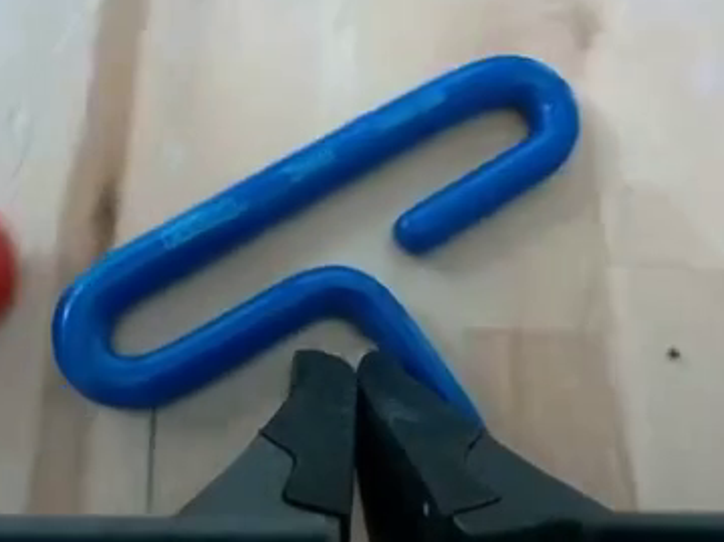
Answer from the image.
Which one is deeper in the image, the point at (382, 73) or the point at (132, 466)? The point at (382, 73).
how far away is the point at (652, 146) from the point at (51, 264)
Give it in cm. About 11.8 cm.
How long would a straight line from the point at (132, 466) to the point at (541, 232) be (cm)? About 8.4 cm.
